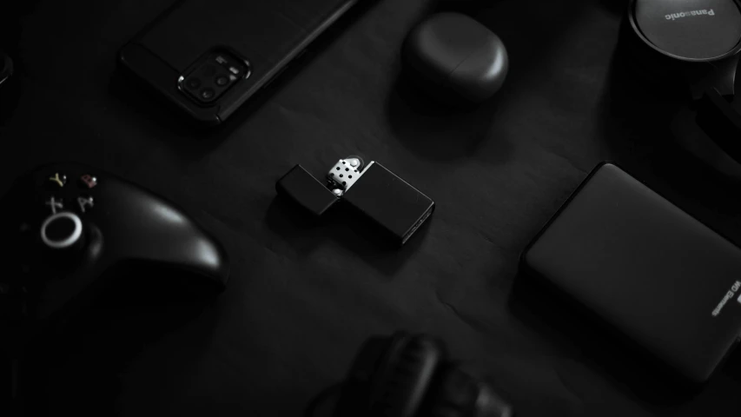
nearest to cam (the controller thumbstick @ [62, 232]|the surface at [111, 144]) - The controller thumbstick @ [62, 232].
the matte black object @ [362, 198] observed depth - 522 millimeters.
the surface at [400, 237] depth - 516 millimeters.
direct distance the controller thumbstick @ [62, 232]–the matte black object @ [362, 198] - 137 millimeters.
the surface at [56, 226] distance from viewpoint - 475 millimeters.
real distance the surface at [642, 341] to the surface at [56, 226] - 260 millimeters.
